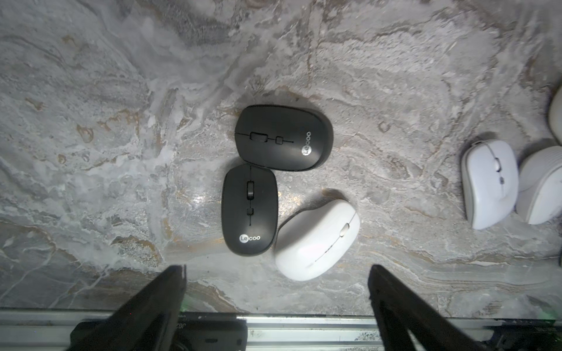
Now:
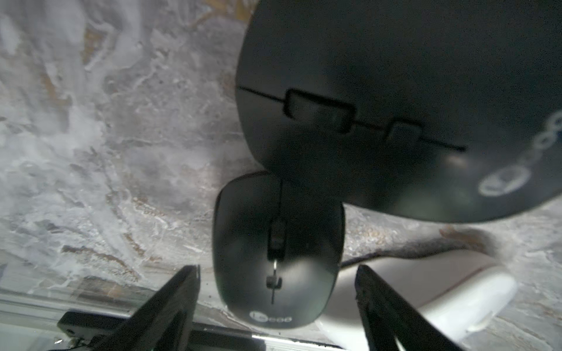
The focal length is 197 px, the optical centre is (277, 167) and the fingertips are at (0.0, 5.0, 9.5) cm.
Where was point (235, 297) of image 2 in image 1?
[231, 230]
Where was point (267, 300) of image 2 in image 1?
[247, 223]
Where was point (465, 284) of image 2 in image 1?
[331, 209]
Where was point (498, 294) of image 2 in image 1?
[345, 212]
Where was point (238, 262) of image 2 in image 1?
[234, 205]
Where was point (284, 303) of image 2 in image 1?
[255, 223]
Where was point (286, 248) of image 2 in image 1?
[254, 195]
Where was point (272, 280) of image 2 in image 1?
[249, 211]
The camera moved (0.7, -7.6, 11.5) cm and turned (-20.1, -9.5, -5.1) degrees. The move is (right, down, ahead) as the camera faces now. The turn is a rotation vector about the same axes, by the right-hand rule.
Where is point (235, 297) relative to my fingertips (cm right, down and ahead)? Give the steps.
Same point in image 1: (231, 230)
Lens distortion: small
Corrected for the turn = (231, 230) rotated by (20.1, 9.5, 5.1) degrees = (264, 156)
Shift in y = 156 − 297 = -141 px
Pixels from centre = 156 − 167 = -11 px
Depth = (focal length × move down − pixels from centre × move ahead) ÷ shift = (197 × (-7.6) − (-11) × 11.5) ÷ (-141) = (-1497.2 − (-126.5)) ÷ (-141) = -1370.7 ÷ (-141) = 9.7 cm
Right of the camera ≈ -2.1 cm
Down from the camera ≈ 6.1 cm
From the fingertips = (right, down, depth) − fingertips = (-2.1, 6.1, 9.7) − (0.0, 5.0, 9.5) = (-2.1, 1.1, 0.2) cm
Is that point where the fingertips would close? maybe
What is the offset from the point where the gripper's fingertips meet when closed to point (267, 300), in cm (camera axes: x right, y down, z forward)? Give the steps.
Same point in image 1: (247, 223)
Lens distortion: small
Corrected for the turn = (247, 223) rotated by (20.1, 9.5, 5.1) degrees = (279, 151)
Shift in y = 151 − 300 = -149 px
Pixels from centre = 151 − 167 = -16 px
Depth = (focal length × move down − pixels from centre × move ahead) ÷ shift = (197 × (-7.6) − (-16) × 11.5) ÷ (-149) = (-1497.2 − (-184)) ÷ (-149) = -1313.2 ÷ (-149) = 8.8 cm
Right of the camera ≈ -0.5 cm
Down from the camera ≈ 5.6 cm
From the fingertips = (right, down, depth) − fingertips = (-0.5, 5.6, 8.8) − (0.0, 5.0, 9.5) = (-0.5, 0.6, -0.7) cm
Is that point where the fingertips would close? yes
